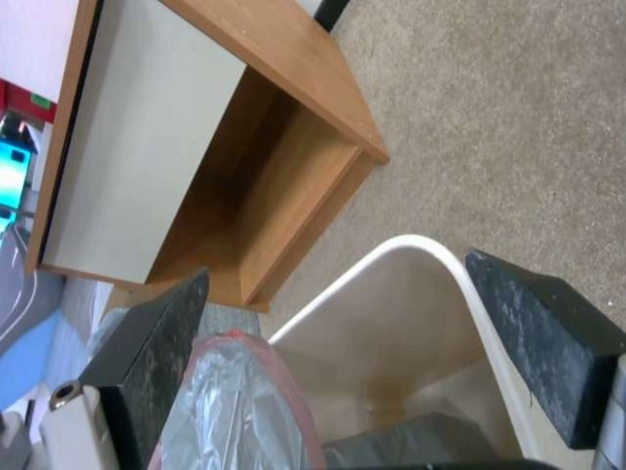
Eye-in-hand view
Roughly how far is the surface at <228, 294> from the surface at <4, 291> in the actual scene? Use a full sentence. The vector from the surface at <228, 294> to the surface at <4, 291> has a length of 464 cm.
Is the surface at <519, 155> more in the foreground than the surface at <80, 64>? No
Is the surface at <555, 197> less than 17 cm from the camera? No
What's the range from the camera to the surface at <54, 173>? Use a full sentence. In this image, the depth of the surface at <54, 173> is roughly 38 cm.
Camera-to-surface at <4, 291> range? Use a full sentence. The surface at <4, 291> has a depth from the camera of 375 cm.
